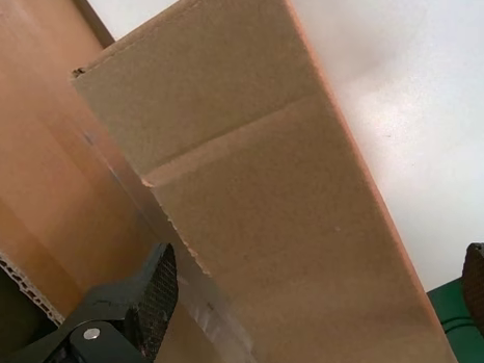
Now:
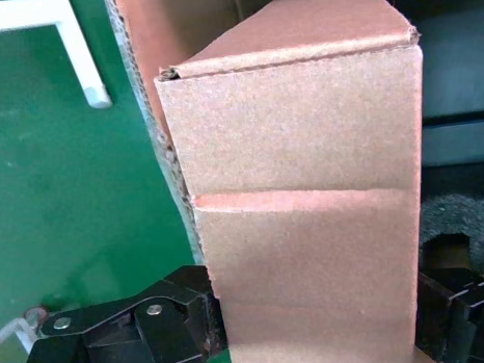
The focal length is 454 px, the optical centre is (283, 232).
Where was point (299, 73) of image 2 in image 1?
moved
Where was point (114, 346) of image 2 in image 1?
on the gripper
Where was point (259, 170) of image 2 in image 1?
moved
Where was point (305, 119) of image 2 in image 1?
moved
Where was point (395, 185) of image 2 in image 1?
moved
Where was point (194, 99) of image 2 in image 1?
moved
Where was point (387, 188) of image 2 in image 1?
moved
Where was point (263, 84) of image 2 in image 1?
moved
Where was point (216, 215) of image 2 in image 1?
moved
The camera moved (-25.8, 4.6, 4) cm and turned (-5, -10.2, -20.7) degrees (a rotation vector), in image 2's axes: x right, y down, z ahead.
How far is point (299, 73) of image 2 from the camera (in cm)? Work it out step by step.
In image 1: it moved, so can't triangulate
Estimated depth: about 9.7 cm
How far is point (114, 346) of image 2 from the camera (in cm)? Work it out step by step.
In image 1: it moves with the camera, so can't triangulate
Estimated depth: about 11.5 cm
